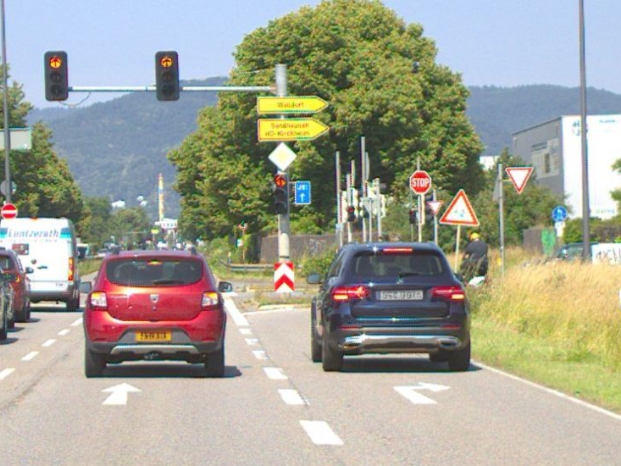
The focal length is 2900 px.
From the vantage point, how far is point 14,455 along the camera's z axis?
2184 cm

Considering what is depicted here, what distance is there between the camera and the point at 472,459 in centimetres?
2133

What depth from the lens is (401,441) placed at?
76.6 feet

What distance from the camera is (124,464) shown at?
20372 millimetres

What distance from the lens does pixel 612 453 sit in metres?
22.0

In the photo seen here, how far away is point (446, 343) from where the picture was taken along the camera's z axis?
35608 mm

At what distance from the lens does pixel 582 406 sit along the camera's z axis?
92.9 feet

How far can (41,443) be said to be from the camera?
2317 centimetres

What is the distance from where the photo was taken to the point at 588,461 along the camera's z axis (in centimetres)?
2115
